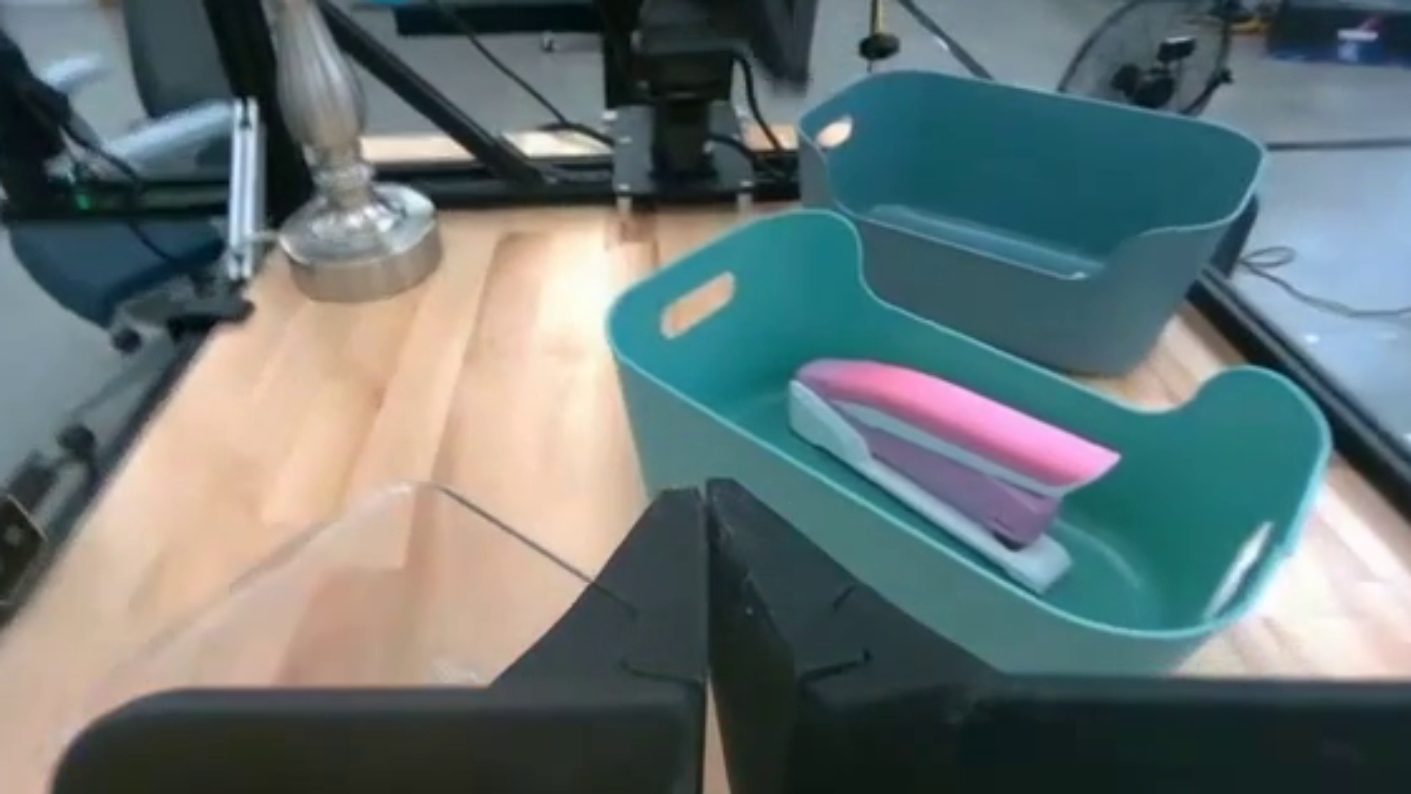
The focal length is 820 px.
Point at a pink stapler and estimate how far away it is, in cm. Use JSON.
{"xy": [976, 462], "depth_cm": 39.0}
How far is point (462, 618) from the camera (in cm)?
40.1
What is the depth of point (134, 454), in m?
0.504
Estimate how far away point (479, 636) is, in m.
0.393
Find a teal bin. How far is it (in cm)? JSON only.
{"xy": [1044, 205], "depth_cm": 63.1}
